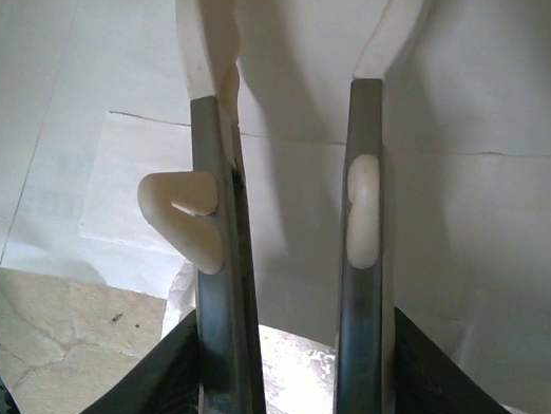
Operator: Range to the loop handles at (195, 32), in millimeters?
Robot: About 109 mm
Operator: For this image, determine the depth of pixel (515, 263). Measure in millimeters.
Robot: About 117 mm
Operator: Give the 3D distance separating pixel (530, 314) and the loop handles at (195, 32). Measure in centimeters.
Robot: About 12.3 cm
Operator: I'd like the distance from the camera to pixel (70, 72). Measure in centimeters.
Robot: About 16.0 cm
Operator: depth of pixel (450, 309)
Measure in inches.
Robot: About 4.8 in
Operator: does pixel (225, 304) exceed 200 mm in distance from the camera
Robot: Nope
